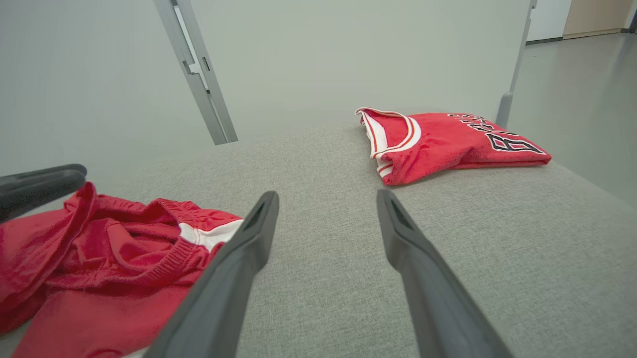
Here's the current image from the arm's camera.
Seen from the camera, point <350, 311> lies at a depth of 188 mm.
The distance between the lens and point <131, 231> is 237 mm.
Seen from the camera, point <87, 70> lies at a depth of 620 mm.
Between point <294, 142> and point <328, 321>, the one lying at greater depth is point <294, 142>.
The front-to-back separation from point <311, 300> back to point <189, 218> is 35 mm.
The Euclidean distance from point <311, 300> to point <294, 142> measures 282 mm.
